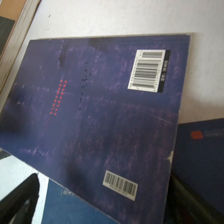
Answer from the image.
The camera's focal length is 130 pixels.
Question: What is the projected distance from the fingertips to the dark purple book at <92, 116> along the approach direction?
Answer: Approximately 4.2 cm.

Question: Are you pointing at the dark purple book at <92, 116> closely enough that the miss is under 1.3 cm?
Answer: No.

